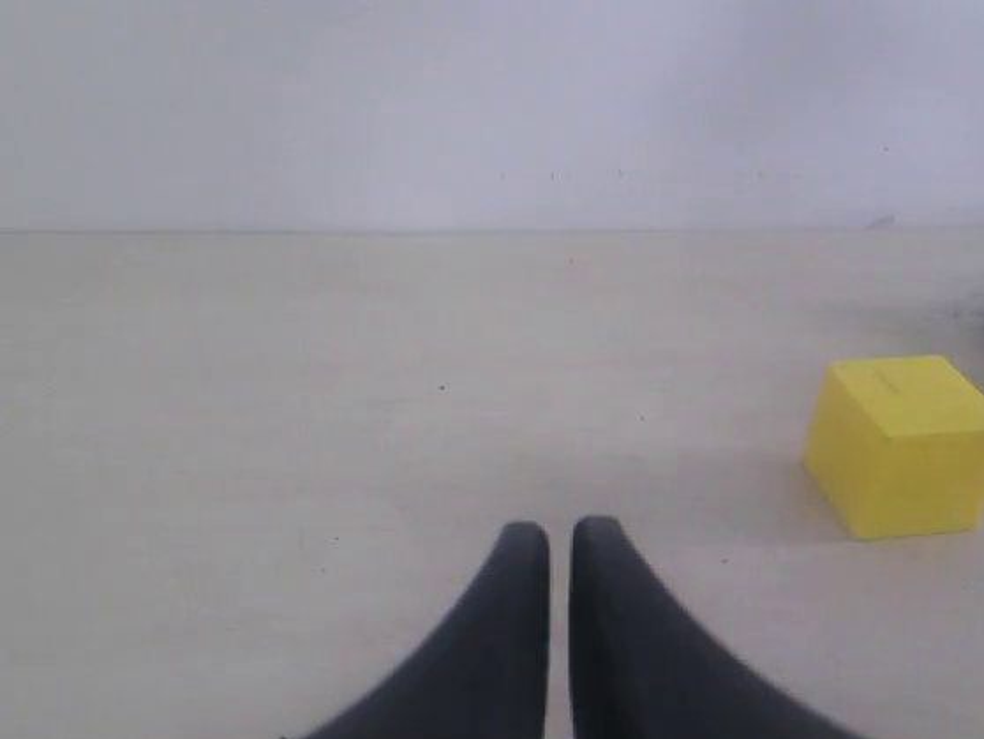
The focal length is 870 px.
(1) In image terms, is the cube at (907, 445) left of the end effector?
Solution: no
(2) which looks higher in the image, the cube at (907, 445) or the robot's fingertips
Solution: The cube at (907, 445) is higher in the image.
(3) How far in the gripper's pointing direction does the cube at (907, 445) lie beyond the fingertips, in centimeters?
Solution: About 23.2 centimeters along the axis.
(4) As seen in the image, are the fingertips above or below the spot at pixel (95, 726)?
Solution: The fingertips appear above the spot at pixel (95, 726) in the image.
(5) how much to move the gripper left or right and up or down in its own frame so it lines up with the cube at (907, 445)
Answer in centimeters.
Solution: Shift 14.3 centimeters to the right and 8.0 centimeters down.
